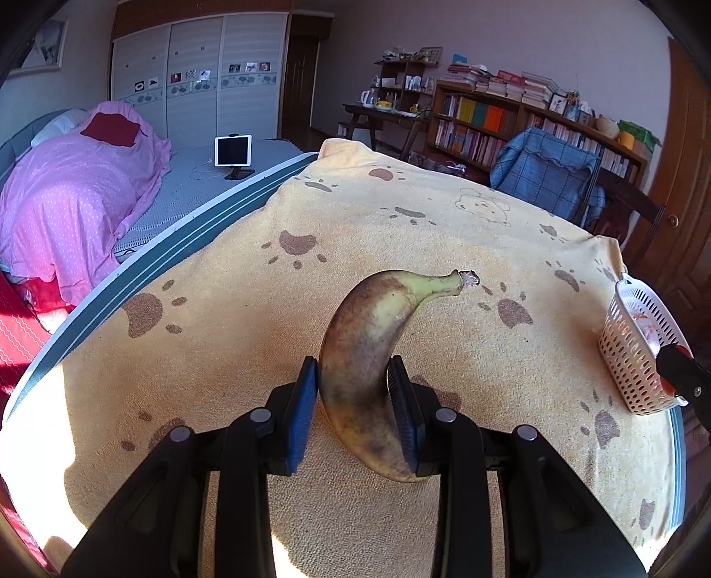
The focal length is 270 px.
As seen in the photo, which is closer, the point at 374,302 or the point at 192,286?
the point at 374,302

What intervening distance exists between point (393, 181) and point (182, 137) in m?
3.57

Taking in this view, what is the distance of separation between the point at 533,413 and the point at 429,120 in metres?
2.26

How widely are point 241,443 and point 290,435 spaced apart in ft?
0.05

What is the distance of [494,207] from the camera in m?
0.41

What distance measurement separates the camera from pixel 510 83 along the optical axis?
3.500 feet

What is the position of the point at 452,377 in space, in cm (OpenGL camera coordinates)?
(7.2, -6.1, -18.3)

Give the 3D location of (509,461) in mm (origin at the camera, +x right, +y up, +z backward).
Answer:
(46, -50, -60)

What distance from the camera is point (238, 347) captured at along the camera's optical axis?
0.18 metres

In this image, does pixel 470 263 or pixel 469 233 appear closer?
pixel 470 263

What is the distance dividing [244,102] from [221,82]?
0.44m

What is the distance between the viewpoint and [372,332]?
111 millimetres

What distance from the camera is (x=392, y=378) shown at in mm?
104

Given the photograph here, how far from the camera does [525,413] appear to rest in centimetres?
16.2

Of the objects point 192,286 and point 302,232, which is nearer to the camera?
point 192,286

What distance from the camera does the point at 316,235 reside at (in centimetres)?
28.8

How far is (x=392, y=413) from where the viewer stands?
10.7cm

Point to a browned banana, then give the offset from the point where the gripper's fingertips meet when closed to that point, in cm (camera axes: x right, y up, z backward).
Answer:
(365, 355), offset (0.5, 1.0, 2.2)
